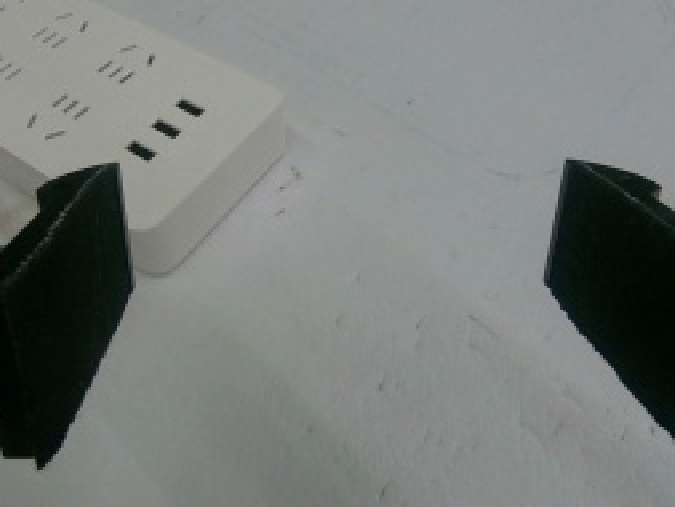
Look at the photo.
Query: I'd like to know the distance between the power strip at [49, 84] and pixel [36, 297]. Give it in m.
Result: Straight line: 0.189 m.
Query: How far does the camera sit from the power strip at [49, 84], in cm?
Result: 23.0 cm or so.
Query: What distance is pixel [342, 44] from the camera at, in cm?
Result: 29.7 cm or so.
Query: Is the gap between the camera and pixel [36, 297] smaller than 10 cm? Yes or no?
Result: yes
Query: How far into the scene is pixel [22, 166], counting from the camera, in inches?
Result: 8.4 in.
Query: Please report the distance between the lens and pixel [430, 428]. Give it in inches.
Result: Pixel [430, 428] sits about 7.5 in away.
